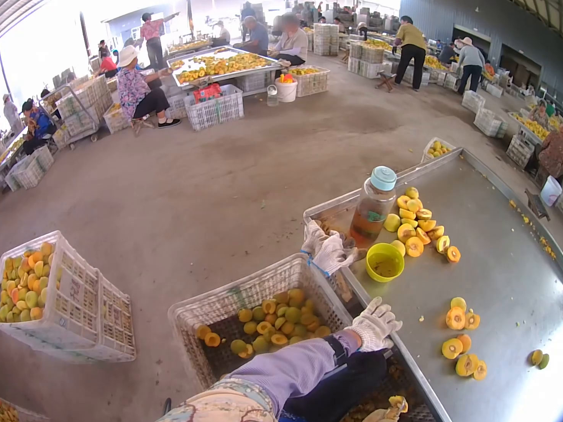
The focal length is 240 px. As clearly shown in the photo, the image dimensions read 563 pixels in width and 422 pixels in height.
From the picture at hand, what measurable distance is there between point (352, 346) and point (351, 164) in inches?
55.53

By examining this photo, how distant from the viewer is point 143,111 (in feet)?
6.279

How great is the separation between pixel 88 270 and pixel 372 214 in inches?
40.76

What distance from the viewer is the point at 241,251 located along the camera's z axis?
1.159 meters

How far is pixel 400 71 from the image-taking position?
2803mm

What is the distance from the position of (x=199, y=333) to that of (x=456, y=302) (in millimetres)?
941

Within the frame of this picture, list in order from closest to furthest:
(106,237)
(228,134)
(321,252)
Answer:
1. (321,252)
2. (106,237)
3. (228,134)

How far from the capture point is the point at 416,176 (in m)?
0.907

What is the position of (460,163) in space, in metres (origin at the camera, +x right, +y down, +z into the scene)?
(1.000, -0.252, 1.010)

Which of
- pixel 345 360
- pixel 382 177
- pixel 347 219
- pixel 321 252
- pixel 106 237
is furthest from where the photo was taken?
pixel 106 237

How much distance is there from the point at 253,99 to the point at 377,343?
271.1 cm

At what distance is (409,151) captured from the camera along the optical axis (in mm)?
1746

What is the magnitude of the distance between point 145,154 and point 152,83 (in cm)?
83.5

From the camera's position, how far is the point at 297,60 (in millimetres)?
2670

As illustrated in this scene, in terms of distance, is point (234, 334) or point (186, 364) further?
point (234, 334)

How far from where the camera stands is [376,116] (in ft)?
7.226

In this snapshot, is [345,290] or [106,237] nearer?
[345,290]

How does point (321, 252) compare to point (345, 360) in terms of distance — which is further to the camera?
point (321, 252)

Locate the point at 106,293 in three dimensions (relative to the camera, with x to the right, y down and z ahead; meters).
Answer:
(-0.745, 0.364, 0.758)

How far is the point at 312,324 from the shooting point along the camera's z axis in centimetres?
84.4

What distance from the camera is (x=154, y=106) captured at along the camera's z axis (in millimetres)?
1944

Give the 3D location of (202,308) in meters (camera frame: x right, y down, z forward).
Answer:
(-0.277, 0.349, 0.752)

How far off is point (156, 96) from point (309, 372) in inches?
96.62
